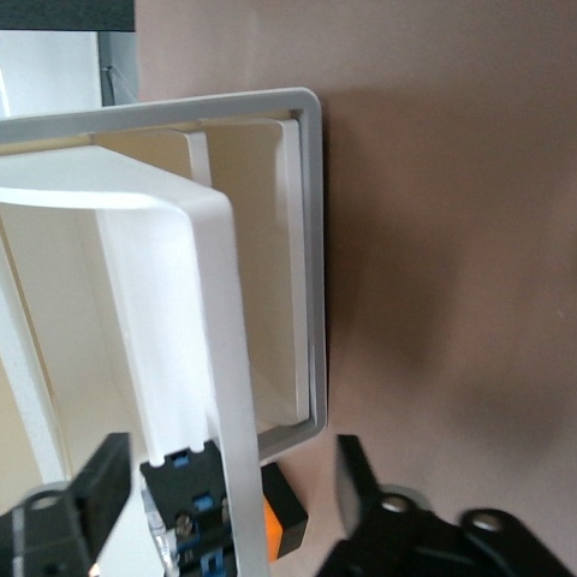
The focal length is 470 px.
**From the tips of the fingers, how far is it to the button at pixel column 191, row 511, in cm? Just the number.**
2.2

